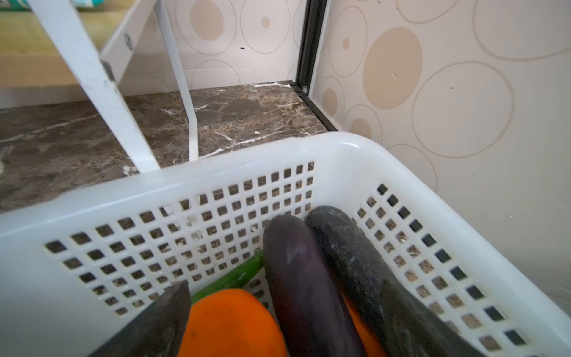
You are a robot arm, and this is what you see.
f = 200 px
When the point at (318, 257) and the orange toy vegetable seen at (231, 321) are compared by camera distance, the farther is the point at (318, 257).
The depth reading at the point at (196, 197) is 5.0in.
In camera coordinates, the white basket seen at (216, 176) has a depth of 5.0in.
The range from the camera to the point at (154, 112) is 12.9in.
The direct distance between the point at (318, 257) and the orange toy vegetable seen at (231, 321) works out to 2.6in.
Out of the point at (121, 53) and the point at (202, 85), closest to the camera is the point at (121, 53).
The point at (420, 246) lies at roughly 5.1in from the camera.
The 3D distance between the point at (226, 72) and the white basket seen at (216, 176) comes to 14.8in.
